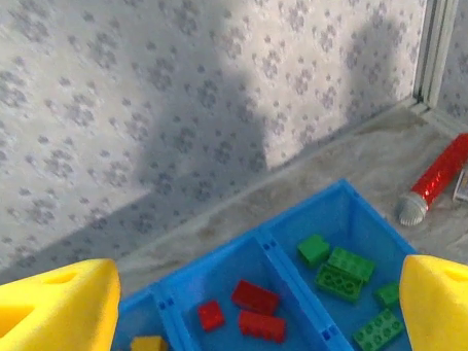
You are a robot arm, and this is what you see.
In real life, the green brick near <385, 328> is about 2.5 inches long.
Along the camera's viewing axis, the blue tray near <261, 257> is 22.7 inches out.
